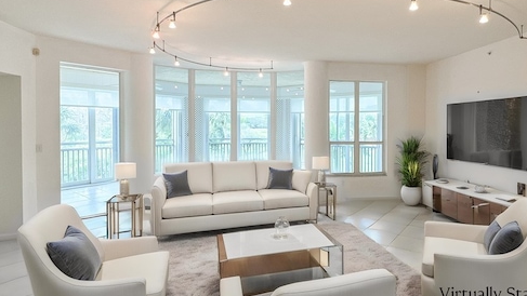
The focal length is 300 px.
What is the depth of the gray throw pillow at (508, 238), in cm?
219.3
